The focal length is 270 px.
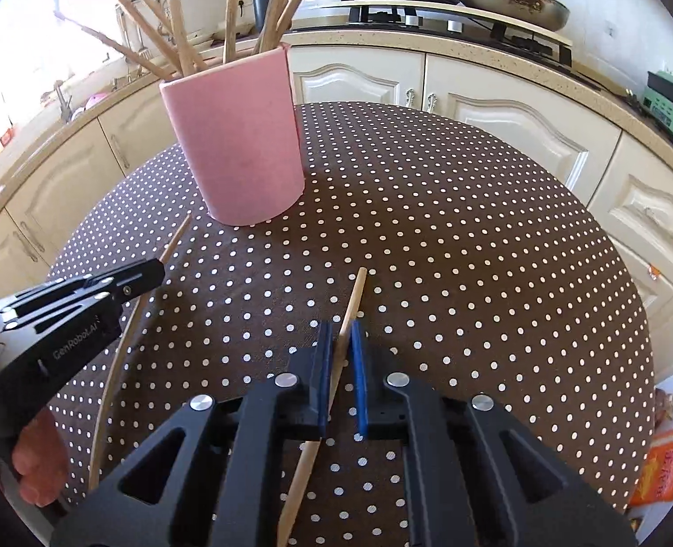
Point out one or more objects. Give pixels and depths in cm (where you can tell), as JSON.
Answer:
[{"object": "round brown polka-dot table", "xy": [472, 251], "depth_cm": 15.8}, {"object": "pink cup", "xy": [242, 154], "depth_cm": 14.0}, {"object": "orange bag", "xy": [663, 469]}]

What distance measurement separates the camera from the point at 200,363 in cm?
12.8

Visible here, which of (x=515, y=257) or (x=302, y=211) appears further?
(x=302, y=211)

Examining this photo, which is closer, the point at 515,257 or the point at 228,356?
the point at 228,356

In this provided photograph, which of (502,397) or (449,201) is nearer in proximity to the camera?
(502,397)

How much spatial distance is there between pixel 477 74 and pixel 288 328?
0.518 m

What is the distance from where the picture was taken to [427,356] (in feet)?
0.407

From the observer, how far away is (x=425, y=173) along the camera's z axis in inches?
8.16

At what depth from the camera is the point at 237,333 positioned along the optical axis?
13.8 cm

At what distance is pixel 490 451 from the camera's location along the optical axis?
0.154 feet

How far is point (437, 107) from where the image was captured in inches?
17.69

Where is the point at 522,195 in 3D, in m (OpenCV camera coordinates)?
(0.158, -0.064, 0.187)

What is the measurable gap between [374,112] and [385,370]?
30.3 centimetres

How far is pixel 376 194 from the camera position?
0.194m

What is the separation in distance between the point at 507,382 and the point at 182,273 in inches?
8.03

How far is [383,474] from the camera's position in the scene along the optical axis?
94 millimetres

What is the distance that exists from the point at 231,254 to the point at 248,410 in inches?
4.91

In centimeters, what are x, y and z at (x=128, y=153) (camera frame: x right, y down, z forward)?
(-69.8, -38.8, 64.8)
